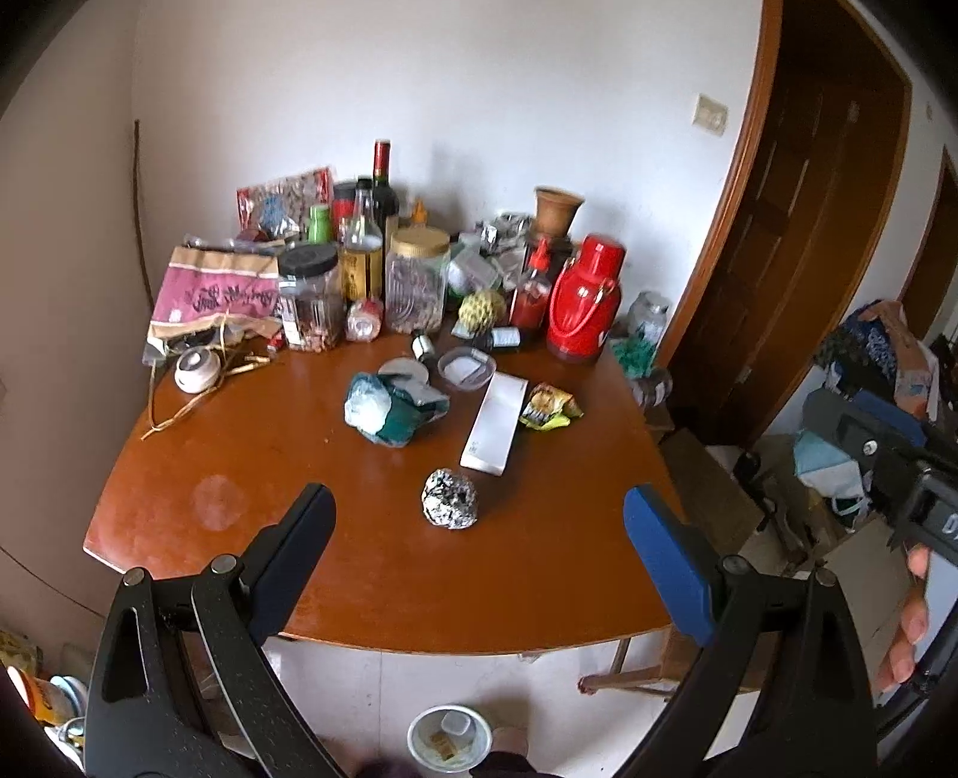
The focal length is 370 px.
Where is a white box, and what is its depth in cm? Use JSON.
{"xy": [494, 424], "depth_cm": 44.0}
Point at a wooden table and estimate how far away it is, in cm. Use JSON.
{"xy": [270, 456], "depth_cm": 37.8}
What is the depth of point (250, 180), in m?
0.596
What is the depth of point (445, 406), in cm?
41.7
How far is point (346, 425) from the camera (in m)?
0.429
